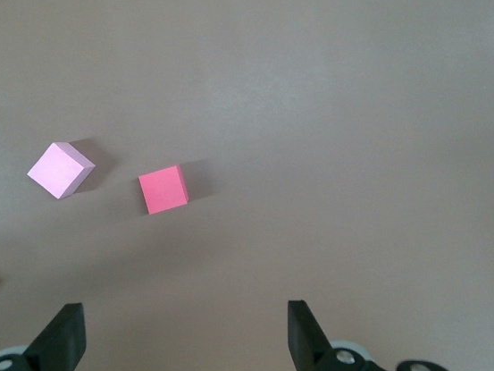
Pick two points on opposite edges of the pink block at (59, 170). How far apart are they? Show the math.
True size ≈ 7.2 cm
Endpoints: (46, 189), (76, 150)
Size in pixels = √((76 - 46)² + (189 - 150)²) = 49 px
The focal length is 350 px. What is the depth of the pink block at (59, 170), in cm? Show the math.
Depth = focal length × true size / size in pixels = 350 × 7.2 / 49 = 51.4 cm
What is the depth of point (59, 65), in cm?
55.2
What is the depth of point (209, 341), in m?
0.605
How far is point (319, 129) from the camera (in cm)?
56.6
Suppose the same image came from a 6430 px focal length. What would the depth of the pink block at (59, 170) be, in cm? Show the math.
Depth = focal length × true size / size in pixels = 6430 × 7.2 / 49 = 944.8 cm
